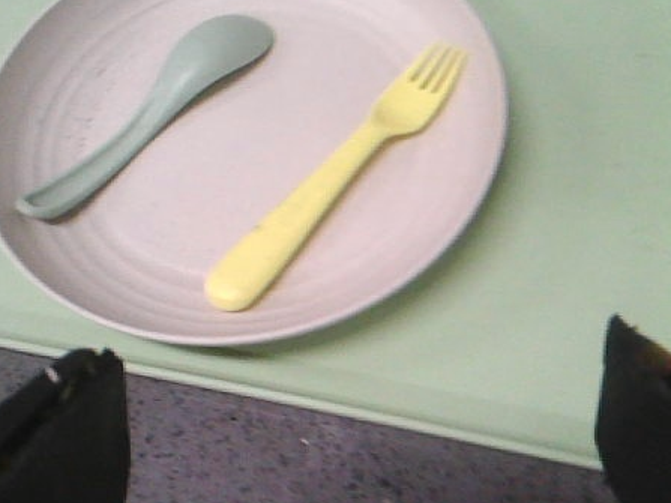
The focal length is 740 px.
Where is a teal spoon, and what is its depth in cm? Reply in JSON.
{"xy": [152, 107], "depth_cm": 34.4}
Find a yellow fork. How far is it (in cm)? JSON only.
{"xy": [330, 173], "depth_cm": 31.6}
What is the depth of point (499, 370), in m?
0.275
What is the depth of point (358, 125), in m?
0.338
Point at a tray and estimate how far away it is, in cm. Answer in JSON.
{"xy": [586, 152], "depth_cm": 32.6}
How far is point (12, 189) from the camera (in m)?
0.312
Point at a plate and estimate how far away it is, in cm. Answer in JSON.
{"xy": [92, 77], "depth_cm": 36.1}
